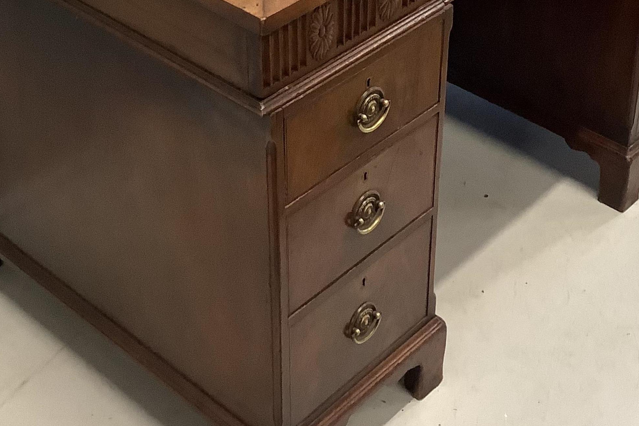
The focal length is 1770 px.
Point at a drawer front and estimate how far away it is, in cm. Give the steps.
Location: (341, 315)
Endpoints: (290, 414), (432, 216)
Apparent span = √((432 - 290)² + (414 - 216)²) = 244 px
Real span ≈ 32.3 cm
Distance = focal length · real span / apparent span = 1770 · 32.3 / 244 = 234.3 cm
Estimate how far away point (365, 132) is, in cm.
221.3
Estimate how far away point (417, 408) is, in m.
2.533
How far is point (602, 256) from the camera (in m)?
2.820
